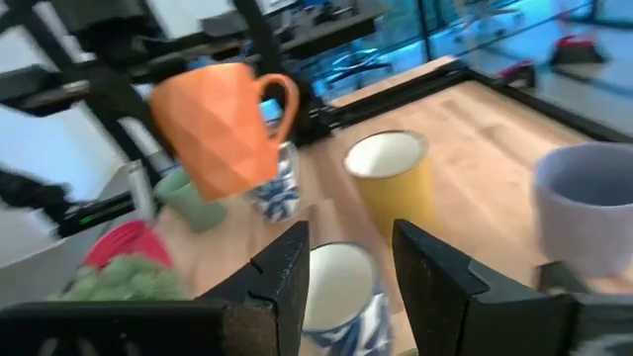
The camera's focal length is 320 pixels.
If a depth cutoff kept only the closer of the blue-grey mug at (275, 194) and the orange mug at (205, 102), would the blue-grey mug at (275, 194) be cut out?
yes
To slide the orange mug at (205, 102) away from the centre of the photo, which side of it should I push, right or left?
right
